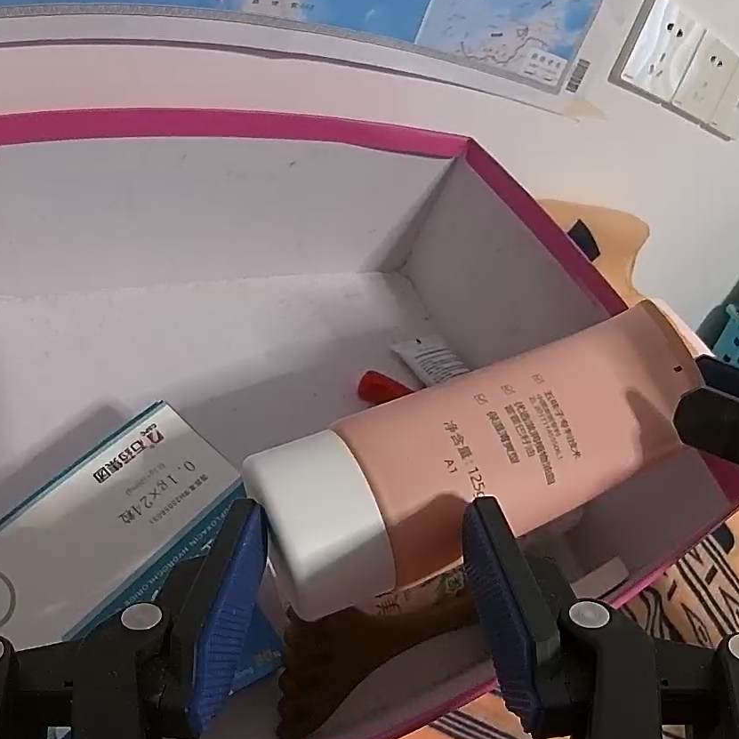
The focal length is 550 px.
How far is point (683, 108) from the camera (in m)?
0.397
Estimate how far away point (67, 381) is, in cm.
22.5
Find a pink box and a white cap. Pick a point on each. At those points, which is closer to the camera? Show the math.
Pink box: at (41, 277), depth ≈ 24.0 cm
White cap: at (332, 558), depth ≈ 11.2 cm
Comparison: 11.2 < 24.0
Closer to the camera: white cap
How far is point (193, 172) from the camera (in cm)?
23.8
